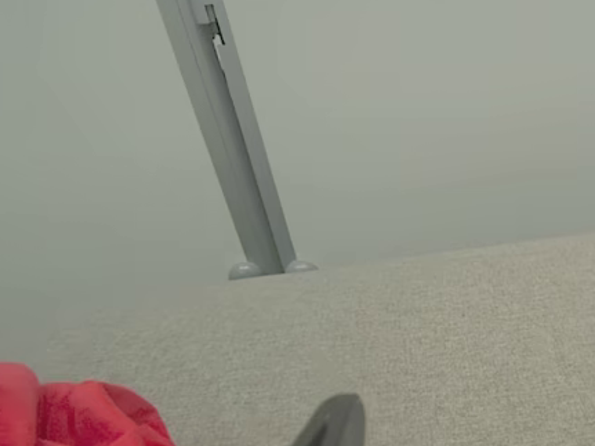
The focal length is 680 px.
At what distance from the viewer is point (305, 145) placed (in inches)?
29.35

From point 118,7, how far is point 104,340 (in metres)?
0.406

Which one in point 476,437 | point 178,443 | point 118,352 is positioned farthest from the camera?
point 118,352

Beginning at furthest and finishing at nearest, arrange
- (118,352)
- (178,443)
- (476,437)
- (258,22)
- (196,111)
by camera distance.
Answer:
(196,111), (258,22), (118,352), (178,443), (476,437)

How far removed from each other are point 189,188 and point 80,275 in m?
0.176

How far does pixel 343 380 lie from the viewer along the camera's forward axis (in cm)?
33.1

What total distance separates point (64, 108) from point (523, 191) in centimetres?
46.9

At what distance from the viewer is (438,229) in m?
0.751

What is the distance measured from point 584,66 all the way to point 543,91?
4.6cm

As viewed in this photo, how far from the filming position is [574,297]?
0.362 m

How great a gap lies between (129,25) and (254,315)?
419 millimetres

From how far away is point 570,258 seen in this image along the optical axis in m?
0.415

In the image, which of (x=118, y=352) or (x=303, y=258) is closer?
(x=118, y=352)

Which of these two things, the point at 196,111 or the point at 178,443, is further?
the point at 196,111

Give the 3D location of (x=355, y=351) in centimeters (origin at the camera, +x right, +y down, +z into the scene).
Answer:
(2.8, 6.6, 35.4)

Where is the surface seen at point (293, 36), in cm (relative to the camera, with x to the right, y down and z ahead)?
(0.1, -17.2, 70.4)

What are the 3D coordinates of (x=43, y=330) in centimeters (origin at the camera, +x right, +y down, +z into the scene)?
(-15.3, 6.9, 47.2)

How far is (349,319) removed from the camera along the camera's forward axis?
0.390m

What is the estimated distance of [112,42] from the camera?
75.4 cm

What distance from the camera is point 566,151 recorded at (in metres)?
0.685

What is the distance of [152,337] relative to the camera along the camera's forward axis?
1.392 feet

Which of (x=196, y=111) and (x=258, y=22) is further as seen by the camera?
(x=196, y=111)

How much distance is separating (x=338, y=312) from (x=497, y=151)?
37.4 centimetres
